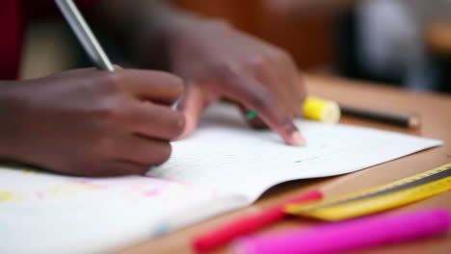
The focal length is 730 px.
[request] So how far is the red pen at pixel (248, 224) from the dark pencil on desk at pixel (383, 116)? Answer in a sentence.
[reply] Between the red pen at pixel (248, 224) and the dark pencil on desk at pixel (383, 116), the distance is 291 mm.
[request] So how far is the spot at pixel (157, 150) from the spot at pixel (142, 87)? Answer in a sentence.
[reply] Between the spot at pixel (157, 150) and the spot at pixel (142, 87), the distance is 45 mm.
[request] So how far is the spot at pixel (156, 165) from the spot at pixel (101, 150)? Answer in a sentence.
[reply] Between the spot at pixel (156, 165) and the spot at pixel (101, 150), the distance is 42 mm.
